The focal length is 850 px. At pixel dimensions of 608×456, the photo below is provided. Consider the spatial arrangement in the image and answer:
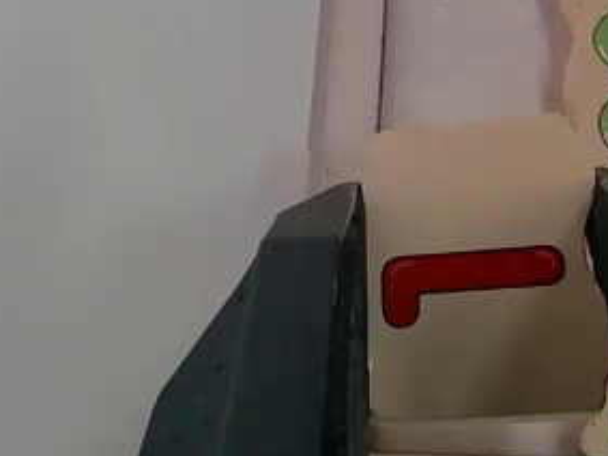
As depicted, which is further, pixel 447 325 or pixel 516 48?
pixel 516 48

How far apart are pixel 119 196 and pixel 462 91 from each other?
54mm

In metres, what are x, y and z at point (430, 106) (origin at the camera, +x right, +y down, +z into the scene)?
(0.019, -0.018, 0.126)

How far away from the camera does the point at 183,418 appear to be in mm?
68

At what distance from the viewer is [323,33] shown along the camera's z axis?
0.134m

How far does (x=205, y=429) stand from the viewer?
0.066 meters

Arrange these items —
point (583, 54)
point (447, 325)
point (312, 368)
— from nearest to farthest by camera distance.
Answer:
point (312, 368) < point (447, 325) < point (583, 54)

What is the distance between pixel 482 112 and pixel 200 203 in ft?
0.145

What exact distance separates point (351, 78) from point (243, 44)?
0.77 inches

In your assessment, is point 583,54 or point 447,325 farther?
point 583,54

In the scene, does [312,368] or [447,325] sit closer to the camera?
[312,368]

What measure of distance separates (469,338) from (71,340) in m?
0.060

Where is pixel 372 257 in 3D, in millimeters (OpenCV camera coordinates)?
(8, 3, 97)

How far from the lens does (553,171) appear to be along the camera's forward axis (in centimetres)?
9.5

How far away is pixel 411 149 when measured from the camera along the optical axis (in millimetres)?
100

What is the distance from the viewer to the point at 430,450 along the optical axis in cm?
11.3

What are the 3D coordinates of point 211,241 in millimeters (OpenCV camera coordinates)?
(-13, 2, 128)

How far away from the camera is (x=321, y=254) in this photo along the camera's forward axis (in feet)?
0.268

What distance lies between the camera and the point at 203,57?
5.42 inches

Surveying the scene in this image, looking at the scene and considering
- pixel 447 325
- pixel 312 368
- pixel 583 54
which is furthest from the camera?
pixel 583 54

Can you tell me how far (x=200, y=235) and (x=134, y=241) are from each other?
0.033 feet

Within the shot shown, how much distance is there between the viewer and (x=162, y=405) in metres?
0.070
